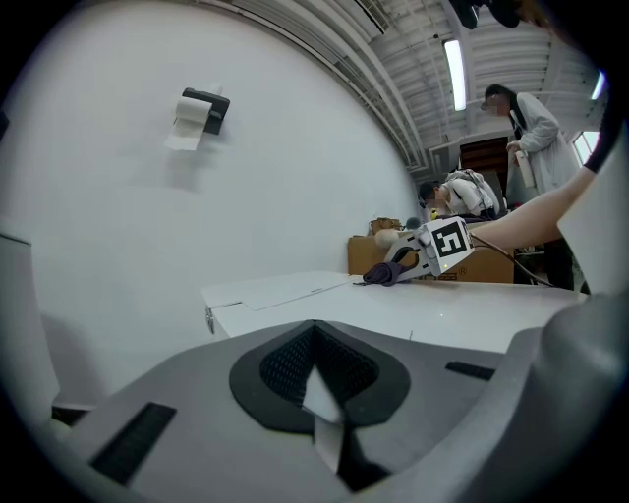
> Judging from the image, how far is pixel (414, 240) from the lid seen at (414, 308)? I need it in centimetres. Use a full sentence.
The actual distance between pixel (414, 240) and the lid seen at (414, 308) is close to 16.9 cm.
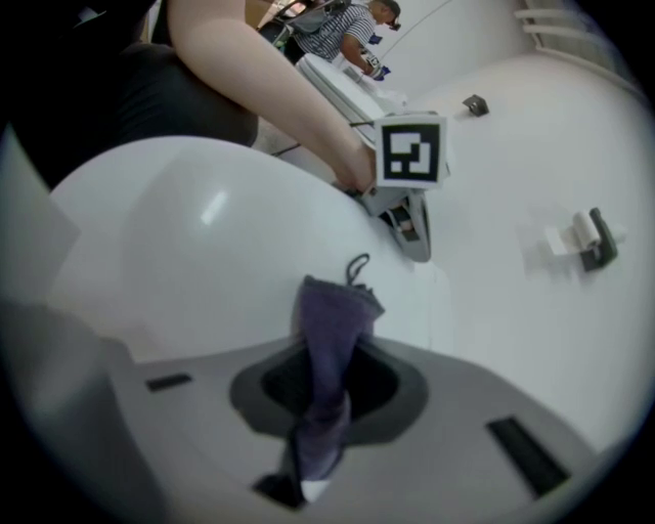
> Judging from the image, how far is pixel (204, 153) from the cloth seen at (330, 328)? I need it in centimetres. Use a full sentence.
The actual distance between pixel (204, 153) and the cloth seen at (330, 328) is close to 15.2 cm.
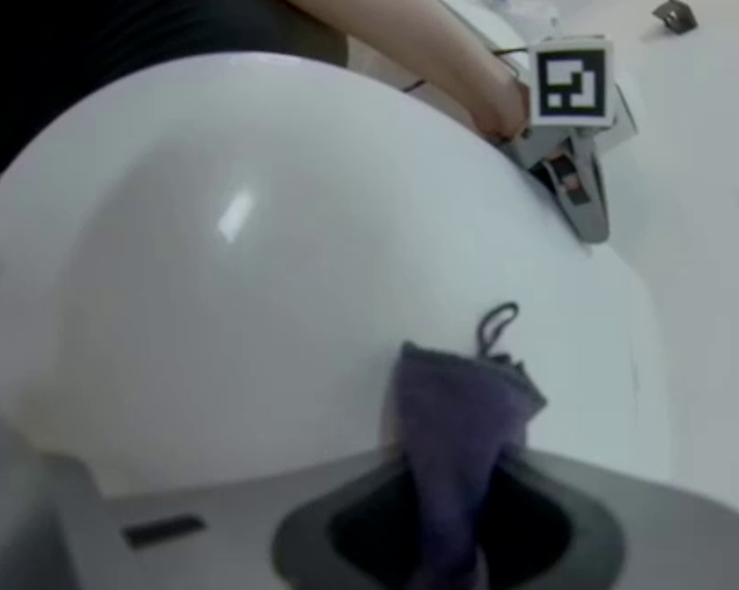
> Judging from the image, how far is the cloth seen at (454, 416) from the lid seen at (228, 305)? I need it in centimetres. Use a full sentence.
The actual distance between the cloth seen at (454, 416) and the lid seen at (228, 305) is close to 8.8 cm.
